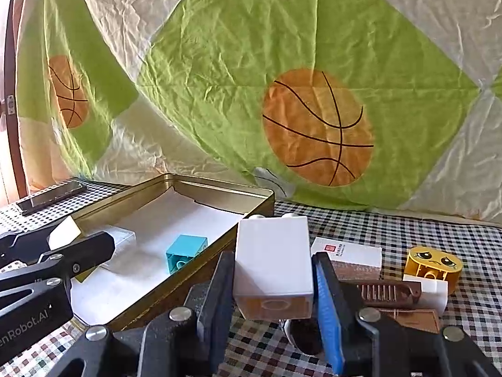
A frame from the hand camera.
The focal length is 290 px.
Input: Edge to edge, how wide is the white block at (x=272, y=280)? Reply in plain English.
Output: The real-world width of the white block at (x=272, y=280) is close to 3.1 cm.
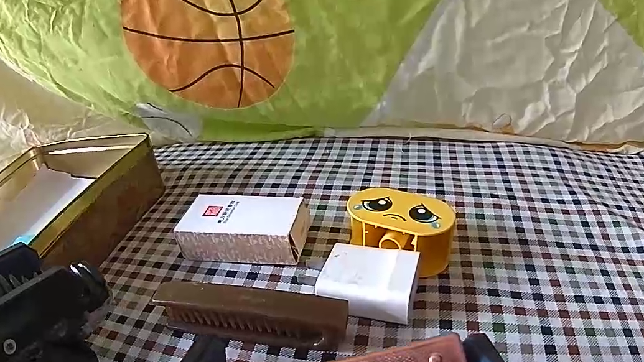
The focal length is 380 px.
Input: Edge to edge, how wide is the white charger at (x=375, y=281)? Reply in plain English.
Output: The real-world width of the white charger at (x=375, y=281) is close to 4.8 cm.
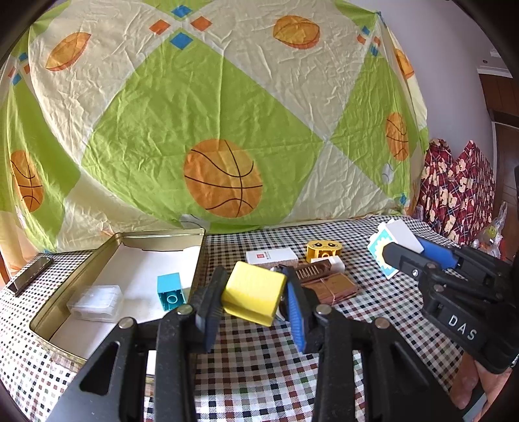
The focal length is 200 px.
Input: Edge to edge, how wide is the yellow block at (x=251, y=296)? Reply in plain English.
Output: The real-world width of the yellow block at (x=251, y=296) is close to 2.9 cm.
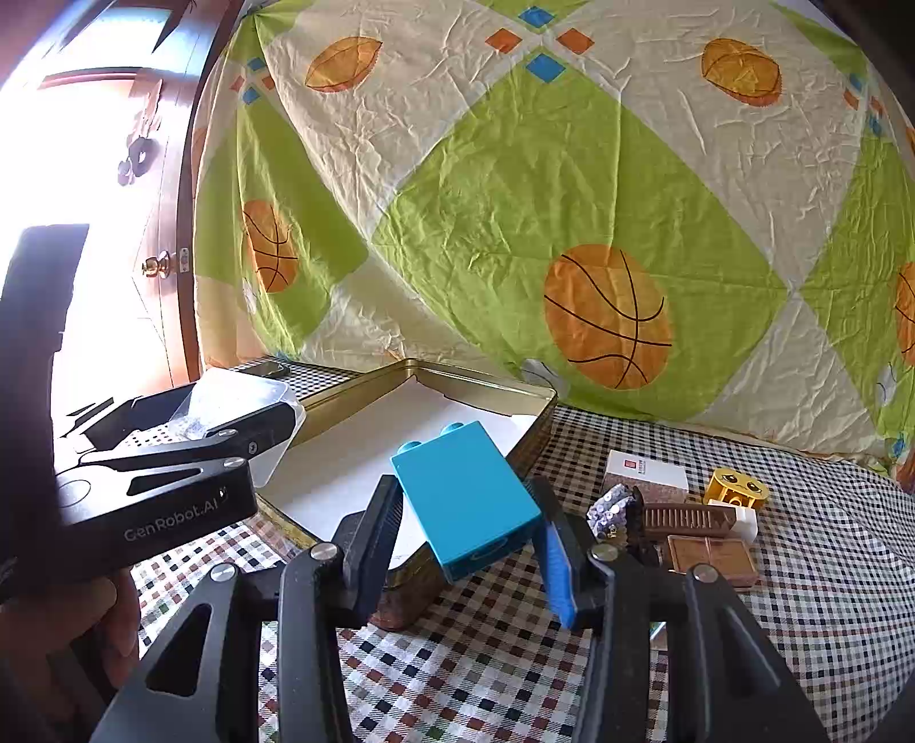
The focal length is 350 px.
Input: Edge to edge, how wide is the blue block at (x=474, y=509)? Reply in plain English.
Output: The real-world width of the blue block at (x=474, y=509) is close to 3.1 cm.
